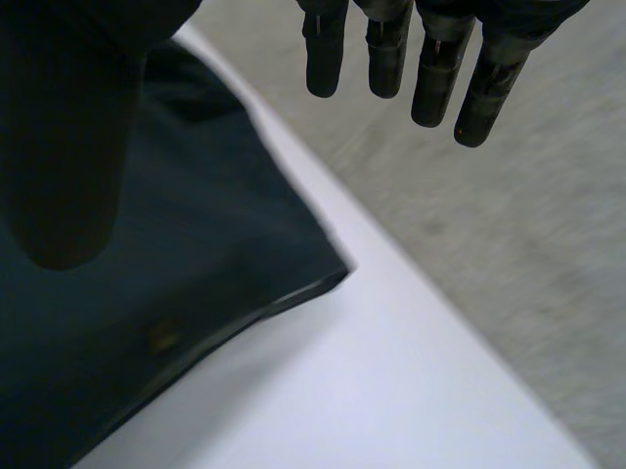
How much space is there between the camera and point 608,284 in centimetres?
53.1

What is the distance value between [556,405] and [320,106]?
0.623 m

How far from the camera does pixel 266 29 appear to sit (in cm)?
72.8

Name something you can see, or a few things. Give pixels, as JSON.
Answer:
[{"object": "shorts", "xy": [147, 321]}]

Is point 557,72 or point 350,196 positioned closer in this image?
point 557,72

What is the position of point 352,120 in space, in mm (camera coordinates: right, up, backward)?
(75, 194, -675)

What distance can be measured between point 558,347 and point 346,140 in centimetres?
47.0

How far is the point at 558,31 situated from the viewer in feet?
1.692

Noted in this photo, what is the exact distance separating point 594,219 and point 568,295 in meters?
0.115

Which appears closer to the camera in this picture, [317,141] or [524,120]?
[524,120]

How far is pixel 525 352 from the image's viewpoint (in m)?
0.596

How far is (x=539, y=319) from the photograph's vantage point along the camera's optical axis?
0.580m

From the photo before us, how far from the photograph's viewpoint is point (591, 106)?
51.1 centimetres

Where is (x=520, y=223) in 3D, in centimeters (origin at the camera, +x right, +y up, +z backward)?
(31.6, 1.2, -57.3)

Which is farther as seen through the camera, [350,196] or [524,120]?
[350,196]

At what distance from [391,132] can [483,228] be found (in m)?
0.214

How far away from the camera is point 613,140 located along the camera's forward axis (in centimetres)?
50.5

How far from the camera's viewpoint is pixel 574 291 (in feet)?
1.813
